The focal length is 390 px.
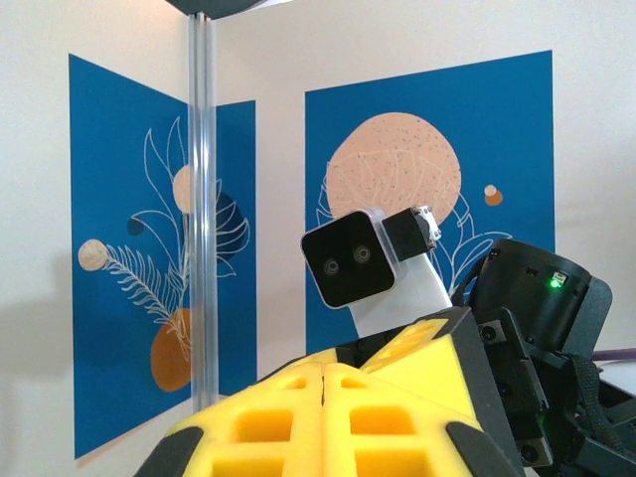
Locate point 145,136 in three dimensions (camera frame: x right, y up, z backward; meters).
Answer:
(-0.319, 0.187, -0.717)

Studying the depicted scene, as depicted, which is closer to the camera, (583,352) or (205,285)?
(583,352)

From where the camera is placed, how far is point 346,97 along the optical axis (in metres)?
0.723

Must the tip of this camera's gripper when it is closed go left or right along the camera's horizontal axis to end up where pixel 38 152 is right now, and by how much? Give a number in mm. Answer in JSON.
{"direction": "left", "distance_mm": 396}

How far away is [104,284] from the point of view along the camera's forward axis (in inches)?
25.07

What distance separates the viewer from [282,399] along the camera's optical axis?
7.3 cm

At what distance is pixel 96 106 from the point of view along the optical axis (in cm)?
62.8

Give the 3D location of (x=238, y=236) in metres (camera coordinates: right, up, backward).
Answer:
(-0.168, 0.004, -0.817)

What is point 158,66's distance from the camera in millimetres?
746

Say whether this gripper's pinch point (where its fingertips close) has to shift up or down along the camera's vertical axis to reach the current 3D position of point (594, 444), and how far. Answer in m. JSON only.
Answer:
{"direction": "down", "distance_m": 0.070}

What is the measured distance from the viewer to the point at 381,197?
27.38 inches

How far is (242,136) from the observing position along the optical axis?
2.665 feet

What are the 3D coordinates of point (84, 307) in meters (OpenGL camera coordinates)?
(-0.364, -0.109, -0.604)

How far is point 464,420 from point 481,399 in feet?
0.186

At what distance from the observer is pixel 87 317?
0.609 meters

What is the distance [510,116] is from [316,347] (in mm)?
520

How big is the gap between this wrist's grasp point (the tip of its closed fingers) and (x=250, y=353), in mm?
751

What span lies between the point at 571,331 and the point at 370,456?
0.212 meters

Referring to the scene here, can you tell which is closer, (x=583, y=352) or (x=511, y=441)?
(x=511, y=441)

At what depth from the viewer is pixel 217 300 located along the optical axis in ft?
2.750

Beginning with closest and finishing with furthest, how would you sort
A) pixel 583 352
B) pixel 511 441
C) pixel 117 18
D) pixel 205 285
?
1. pixel 511 441
2. pixel 583 352
3. pixel 117 18
4. pixel 205 285

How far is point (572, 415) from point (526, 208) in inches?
18.00

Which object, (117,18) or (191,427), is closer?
(191,427)

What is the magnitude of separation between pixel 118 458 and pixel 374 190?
0.637 metres

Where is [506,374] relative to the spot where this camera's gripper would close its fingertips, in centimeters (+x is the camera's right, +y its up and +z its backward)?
(7.5, -2.1, -6.4)

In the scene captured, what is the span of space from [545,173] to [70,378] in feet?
2.566

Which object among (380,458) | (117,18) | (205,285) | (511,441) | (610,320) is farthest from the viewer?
(205,285)
